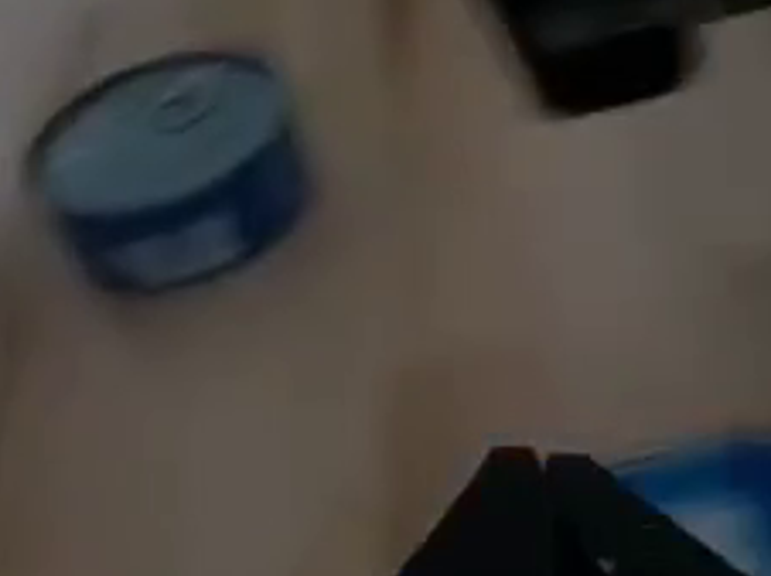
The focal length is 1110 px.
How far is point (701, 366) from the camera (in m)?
0.275
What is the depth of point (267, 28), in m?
0.447
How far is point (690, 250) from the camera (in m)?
0.306
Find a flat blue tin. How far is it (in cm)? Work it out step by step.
Position in the image: (172, 168)
Edge pixels: (50, 214), (299, 131)
Span in the image = √((299 - 50)² + (214 - 131)²) = 262 px
Physical span ≈ 7.8 cm
Distance = focal length × physical span / span in the image = 1110 × 7.8 / 262 = 33.0 cm
